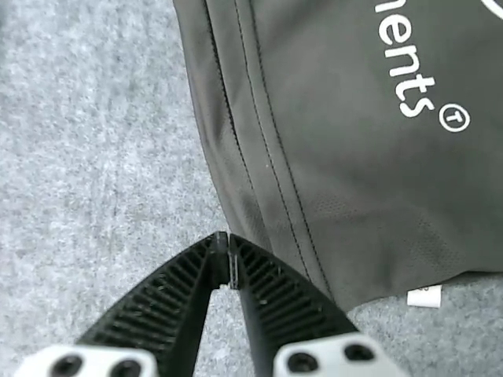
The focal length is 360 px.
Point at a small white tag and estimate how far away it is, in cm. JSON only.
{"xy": [426, 295], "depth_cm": 15.4}
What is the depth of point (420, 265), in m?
0.154
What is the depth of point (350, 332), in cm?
8.1
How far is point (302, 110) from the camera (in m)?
0.153
